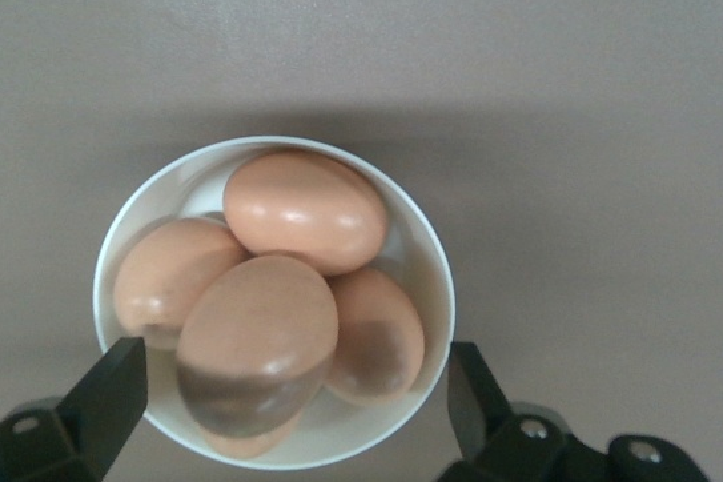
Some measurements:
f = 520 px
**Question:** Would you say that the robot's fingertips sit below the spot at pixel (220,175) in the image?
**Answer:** yes

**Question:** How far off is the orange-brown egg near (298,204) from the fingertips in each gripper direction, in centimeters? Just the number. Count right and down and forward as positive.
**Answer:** -0.1, -4.7, +0.9

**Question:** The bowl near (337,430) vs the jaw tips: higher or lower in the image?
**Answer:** lower

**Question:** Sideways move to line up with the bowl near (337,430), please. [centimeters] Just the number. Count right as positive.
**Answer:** +1.1

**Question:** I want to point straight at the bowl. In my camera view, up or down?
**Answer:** down

